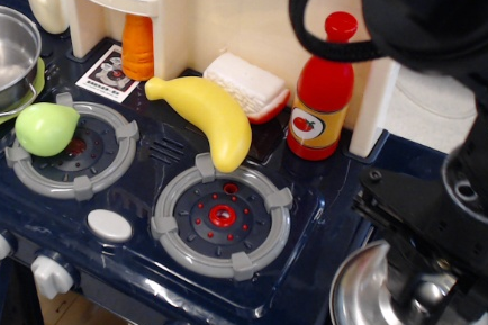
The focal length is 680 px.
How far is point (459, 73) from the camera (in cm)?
16.3
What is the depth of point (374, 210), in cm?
33.6
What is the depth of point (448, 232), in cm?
29.6
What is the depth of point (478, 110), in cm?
25.5
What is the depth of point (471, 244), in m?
0.29
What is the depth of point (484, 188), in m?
0.26
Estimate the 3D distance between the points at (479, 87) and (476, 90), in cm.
0.1
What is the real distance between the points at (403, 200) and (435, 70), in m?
0.17
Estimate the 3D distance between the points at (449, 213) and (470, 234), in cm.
1.2
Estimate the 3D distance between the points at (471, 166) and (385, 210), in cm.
7.6
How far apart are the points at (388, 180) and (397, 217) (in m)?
0.02
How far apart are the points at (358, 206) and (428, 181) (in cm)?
3.8
